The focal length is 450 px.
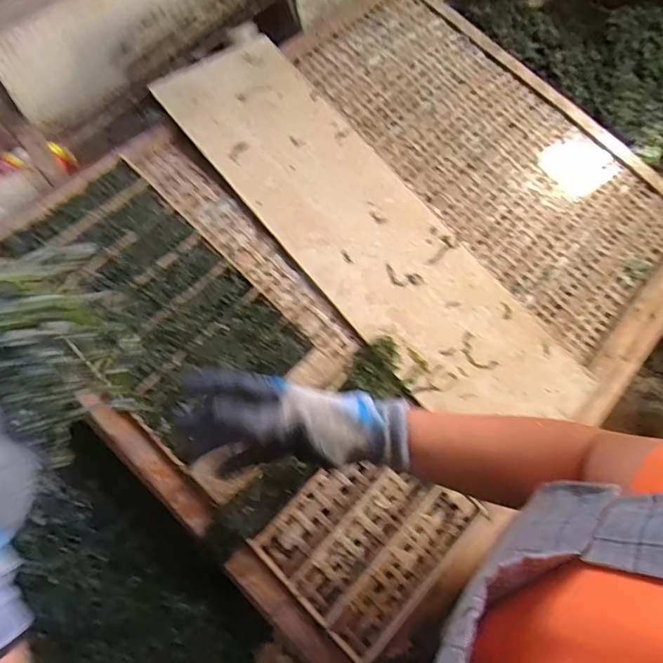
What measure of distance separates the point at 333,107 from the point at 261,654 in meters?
0.828

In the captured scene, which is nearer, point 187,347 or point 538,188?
point 187,347

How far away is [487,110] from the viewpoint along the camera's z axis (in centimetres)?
81.8

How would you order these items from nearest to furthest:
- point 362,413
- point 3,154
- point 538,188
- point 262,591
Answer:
point 362,413 → point 262,591 → point 3,154 → point 538,188

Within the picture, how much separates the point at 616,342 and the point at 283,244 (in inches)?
21.94

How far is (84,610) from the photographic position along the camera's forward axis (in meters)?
0.479

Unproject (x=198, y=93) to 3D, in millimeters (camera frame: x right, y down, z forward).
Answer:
(-214, -383, 715)

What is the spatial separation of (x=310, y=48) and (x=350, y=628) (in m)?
0.912

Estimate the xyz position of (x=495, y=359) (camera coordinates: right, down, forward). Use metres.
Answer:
(0.242, 0.041, 0.657)

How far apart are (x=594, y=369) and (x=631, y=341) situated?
100 mm

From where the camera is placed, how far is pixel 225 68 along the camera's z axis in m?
0.738

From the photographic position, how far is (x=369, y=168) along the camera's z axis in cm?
73.7

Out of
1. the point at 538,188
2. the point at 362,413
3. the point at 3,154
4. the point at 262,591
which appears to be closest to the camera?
the point at 362,413

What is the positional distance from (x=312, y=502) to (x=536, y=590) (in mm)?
358

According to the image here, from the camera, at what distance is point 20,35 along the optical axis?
65.4 centimetres

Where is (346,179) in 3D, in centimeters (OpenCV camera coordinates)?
(2.4, -24.6, 72.0)

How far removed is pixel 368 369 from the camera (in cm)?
61.7

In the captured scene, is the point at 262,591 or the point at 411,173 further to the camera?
the point at 411,173

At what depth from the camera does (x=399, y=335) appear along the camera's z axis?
0.644 meters

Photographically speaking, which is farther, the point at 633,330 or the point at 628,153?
the point at 628,153

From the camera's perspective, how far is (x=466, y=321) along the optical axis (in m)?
0.670

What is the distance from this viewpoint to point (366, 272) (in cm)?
67.1

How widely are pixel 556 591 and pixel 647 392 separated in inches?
60.65
